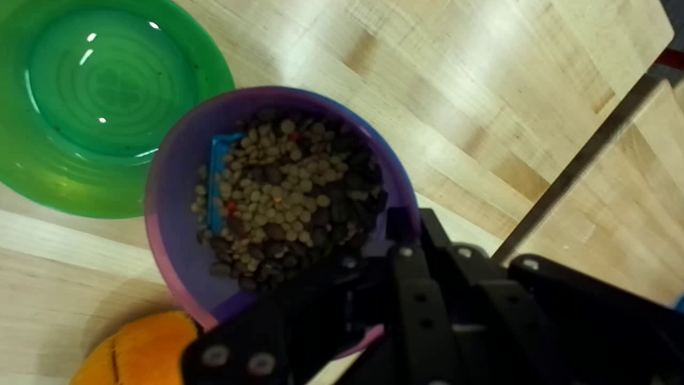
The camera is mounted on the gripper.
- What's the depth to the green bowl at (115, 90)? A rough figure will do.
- 220 mm
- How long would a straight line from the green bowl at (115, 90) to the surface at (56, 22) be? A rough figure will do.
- 40 mm
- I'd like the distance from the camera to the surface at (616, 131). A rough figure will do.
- 419 mm
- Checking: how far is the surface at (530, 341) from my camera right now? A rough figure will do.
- 81 mm
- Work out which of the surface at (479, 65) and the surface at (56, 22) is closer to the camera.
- the surface at (56, 22)
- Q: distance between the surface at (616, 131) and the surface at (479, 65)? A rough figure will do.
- 218 mm
